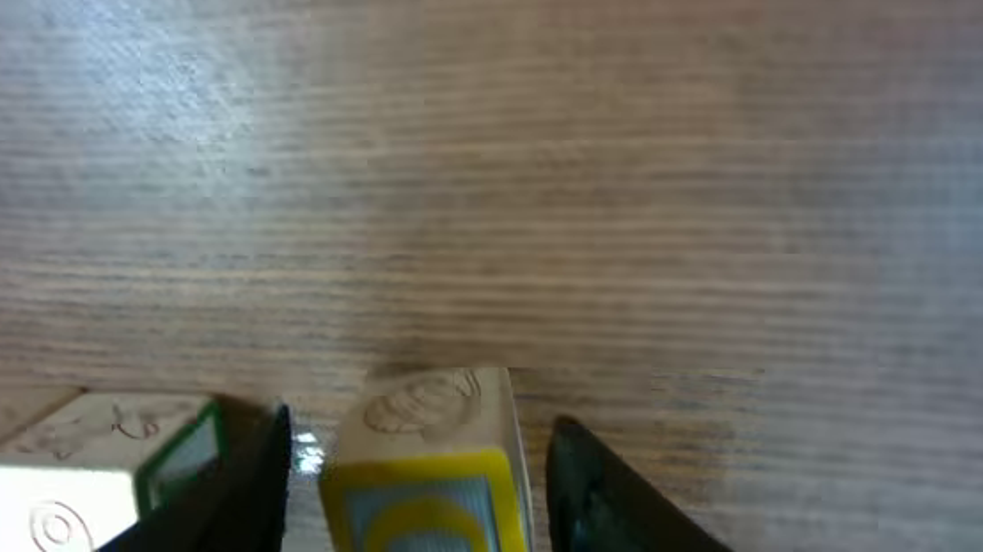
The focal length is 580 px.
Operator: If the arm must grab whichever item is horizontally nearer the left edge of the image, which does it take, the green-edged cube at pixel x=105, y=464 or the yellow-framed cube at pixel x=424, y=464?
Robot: the green-edged cube
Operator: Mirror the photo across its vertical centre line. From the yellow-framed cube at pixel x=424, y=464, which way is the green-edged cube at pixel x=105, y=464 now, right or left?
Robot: right
